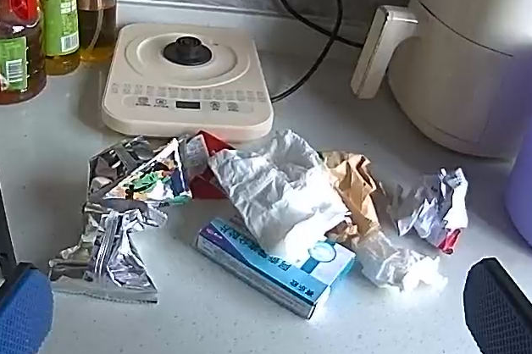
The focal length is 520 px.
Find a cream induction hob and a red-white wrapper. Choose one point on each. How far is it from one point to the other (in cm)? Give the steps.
Cream induction hob: pixel (185, 79), depth: about 55.9 cm
Red-white wrapper: pixel (435, 210), depth: about 41.2 cm
Gap in the image plane: about 25.5 cm
Depth gap = 55.9 - 41.2 = 14.7 cm
Straight-line distance = sqrt(gap in the image plane^2 + depth gap^2) = sqrt(25.5^2 + 14.7^2) = 29.4 cm
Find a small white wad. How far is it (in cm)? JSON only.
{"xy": [396, 262], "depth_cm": 38.3}
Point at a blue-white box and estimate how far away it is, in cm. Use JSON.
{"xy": [274, 265], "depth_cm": 36.7}
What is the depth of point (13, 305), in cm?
9.3
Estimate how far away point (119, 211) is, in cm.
37.1
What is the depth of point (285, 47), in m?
0.708
